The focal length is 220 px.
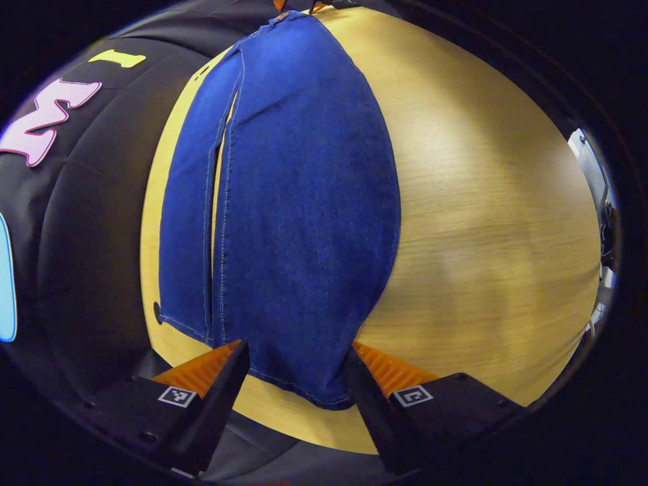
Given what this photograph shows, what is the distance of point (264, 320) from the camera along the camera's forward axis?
163 mm

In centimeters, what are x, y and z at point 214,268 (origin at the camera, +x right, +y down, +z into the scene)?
(-11.1, 2.9, 19.9)

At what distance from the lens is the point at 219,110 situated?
246 mm

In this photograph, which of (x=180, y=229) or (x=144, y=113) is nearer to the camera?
(x=180, y=229)

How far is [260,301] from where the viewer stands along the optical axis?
16.7cm

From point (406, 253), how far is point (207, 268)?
196 mm

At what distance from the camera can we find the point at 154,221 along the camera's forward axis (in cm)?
33.6

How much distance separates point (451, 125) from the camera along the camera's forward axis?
111 millimetres

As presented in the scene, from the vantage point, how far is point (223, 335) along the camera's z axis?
0.183 meters

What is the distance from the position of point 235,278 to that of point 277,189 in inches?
3.89

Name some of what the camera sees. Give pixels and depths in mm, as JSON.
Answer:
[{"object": "wooden table", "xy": [472, 202], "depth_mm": 107}]

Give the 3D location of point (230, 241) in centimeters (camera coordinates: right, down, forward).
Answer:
(-8.8, -0.2, 19.1)

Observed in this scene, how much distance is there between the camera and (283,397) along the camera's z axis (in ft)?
0.505

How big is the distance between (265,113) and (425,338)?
266mm

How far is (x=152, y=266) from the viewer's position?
32.6 centimetres

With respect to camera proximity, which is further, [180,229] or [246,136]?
[180,229]

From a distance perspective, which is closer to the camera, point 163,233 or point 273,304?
point 273,304

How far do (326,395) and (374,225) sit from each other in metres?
0.145
